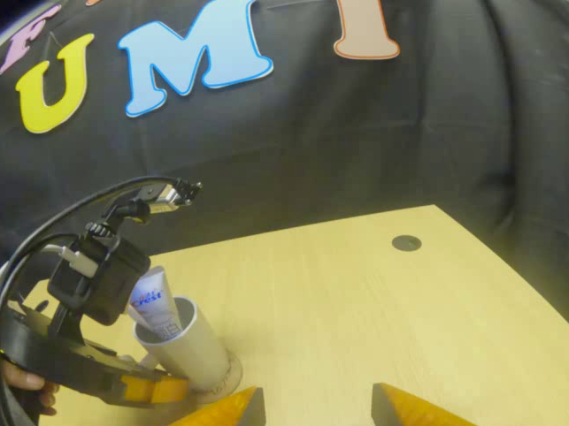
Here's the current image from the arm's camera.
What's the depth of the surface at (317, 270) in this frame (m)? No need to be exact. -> The estimated depth of the surface at (317, 270) from the camera is 0.46 m.
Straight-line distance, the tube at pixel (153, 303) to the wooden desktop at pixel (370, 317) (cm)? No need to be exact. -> The tube at pixel (153, 303) and the wooden desktop at pixel (370, 317) are 26 cm apart.
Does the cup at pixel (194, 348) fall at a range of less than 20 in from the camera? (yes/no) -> yes
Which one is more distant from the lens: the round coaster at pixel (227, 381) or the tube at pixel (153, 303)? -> Of the round coaster at pixel (227, 381) and the tube at pixel (153, 303), the one sitting further away is the round coaster.
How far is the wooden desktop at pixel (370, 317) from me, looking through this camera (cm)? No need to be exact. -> Measured from the camera, the wooden desktop at pixel (370, 317) is 33 cm away.
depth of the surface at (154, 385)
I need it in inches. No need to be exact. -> The camera is separated from the surface at (154, 385) by 7 in.
